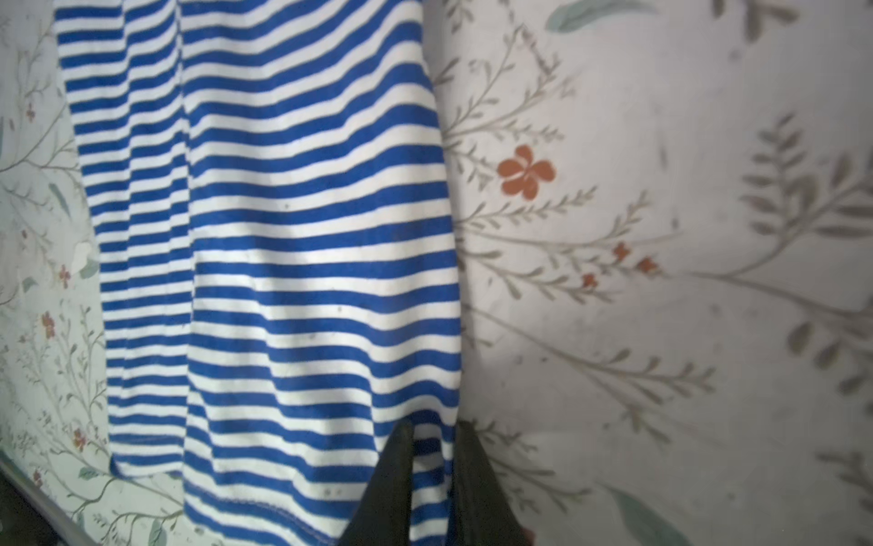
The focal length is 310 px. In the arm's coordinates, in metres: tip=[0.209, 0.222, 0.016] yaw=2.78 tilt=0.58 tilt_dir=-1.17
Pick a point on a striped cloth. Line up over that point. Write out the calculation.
Striped cloth: at (256, 112)
Going straight down, the gripper lands at: (435, 441)
Gap right in the picture ≈ -0.066 m
Gap up in the picture ≈ 0.100 m
Picture right, in the arm's axes = (cos(yaw), sin(yaw)) = (cos(2.78), sin(2.78)) = (-0.935, 0.354)
Picture up, in the arm's axes = (-sin(yaw), cos(yaw)) = (-0.354, -0.935)
Move = gap right * picture right + gap up * picture up = -0.066 * (-0.935, 0.354) + 0.100 * (-0.354, -0.935) = (0.026, -0.117) m
New position = tip + move = (0.209, 0.222) + (0.026, -0.117) = (0.235, 0.105) m
Distance to move = sqrt(0.026^2 + (-0.117)^2) = 0.120 m
Lined up already (within 0.02 m)? 0.120 >= 0.02, so no
